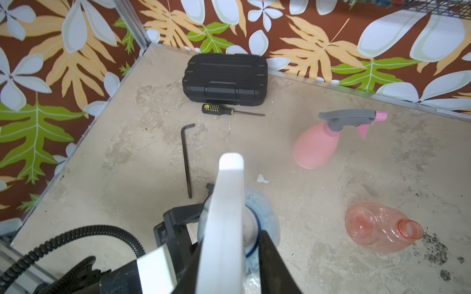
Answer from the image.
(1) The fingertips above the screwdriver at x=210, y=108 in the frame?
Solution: no
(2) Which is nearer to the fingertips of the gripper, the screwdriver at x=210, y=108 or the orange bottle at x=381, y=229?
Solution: orange bottle
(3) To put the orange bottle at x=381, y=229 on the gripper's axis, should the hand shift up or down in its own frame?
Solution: down
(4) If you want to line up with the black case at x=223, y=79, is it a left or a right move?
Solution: left
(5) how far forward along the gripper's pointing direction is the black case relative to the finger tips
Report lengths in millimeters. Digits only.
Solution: 439
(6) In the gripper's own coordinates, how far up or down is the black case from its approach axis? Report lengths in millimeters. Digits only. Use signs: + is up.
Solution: 39
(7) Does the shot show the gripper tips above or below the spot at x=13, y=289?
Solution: above
